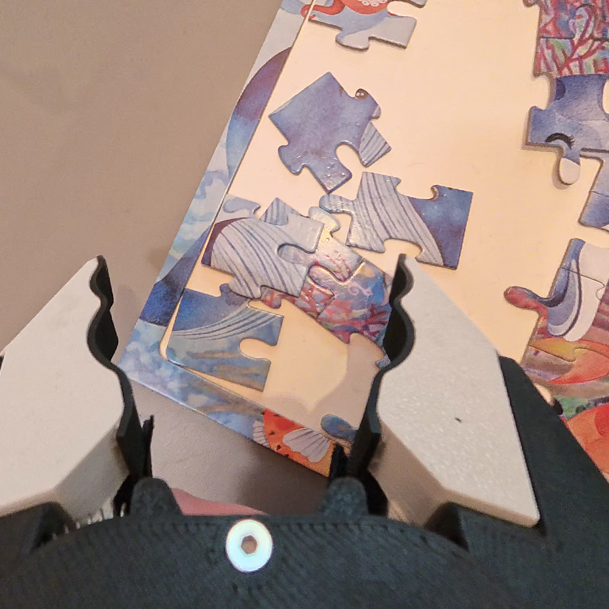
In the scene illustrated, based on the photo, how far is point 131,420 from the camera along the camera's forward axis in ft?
0.228

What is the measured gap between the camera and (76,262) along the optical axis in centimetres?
16.0

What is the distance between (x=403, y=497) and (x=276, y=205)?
127 millimetres

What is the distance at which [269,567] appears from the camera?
0.049 metres

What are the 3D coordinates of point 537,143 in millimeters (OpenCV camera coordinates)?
(95, -69, 170)

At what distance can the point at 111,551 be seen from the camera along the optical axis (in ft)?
0.153

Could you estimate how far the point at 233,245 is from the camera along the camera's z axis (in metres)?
0.163

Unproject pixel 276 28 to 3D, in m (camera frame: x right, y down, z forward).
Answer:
(-0.015, -0.131, 0.169)

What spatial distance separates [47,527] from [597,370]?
0.624ft

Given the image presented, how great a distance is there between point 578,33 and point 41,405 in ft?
0.789

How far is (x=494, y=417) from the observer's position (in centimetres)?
7.8

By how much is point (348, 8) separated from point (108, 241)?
0.156 metres

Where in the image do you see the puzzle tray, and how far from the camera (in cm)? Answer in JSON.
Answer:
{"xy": [288, 78], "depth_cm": 16.8}

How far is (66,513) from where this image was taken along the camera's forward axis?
56mm

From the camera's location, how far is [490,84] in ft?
0.561

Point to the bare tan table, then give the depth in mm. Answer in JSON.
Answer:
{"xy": [51, 135], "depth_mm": 162}
